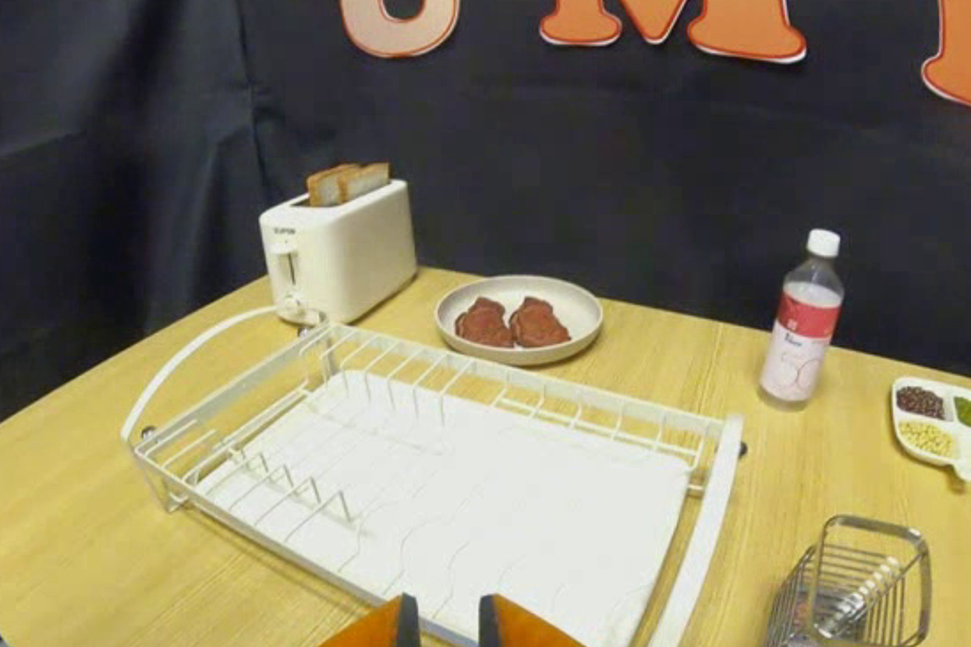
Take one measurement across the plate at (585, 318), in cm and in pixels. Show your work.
Actual size ~ 19.3 cm
Edges: (435, 321), (603, 321)
Apparent size = 603 - 435 = 168 px
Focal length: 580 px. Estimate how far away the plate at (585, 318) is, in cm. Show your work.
Distance from the camera = focal length * actual size / apparent size = 580 * 19.3 / 168 = 66.6 cm
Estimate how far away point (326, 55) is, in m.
0.900
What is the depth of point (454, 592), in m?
0.337
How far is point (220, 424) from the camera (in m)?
0.504
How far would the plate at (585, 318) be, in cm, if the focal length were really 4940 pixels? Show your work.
Distance from the camera = focal length * actual size / apparent size = 4940 * 19.3 / 168 = 567.5 cm
